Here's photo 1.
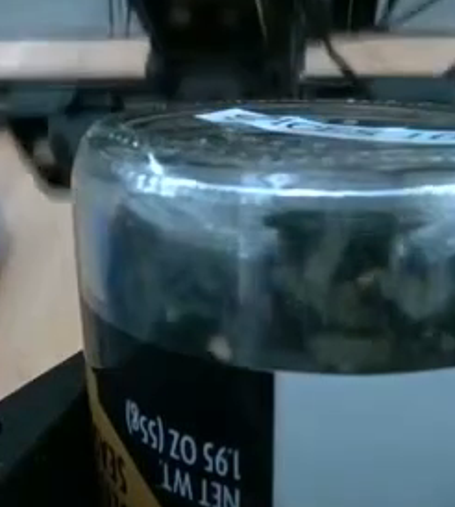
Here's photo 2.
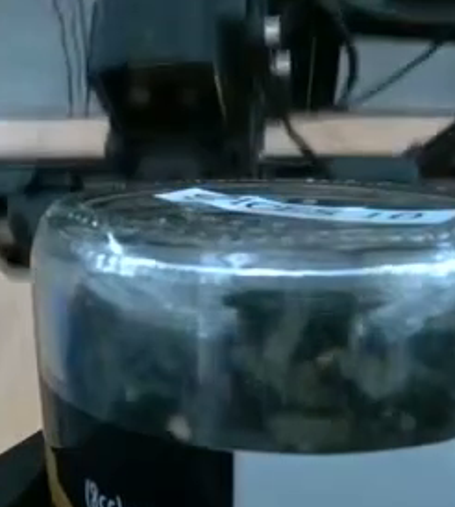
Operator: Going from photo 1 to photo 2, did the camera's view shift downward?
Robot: no
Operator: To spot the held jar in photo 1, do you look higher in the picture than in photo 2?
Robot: yes
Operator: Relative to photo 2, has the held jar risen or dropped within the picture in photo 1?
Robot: risen
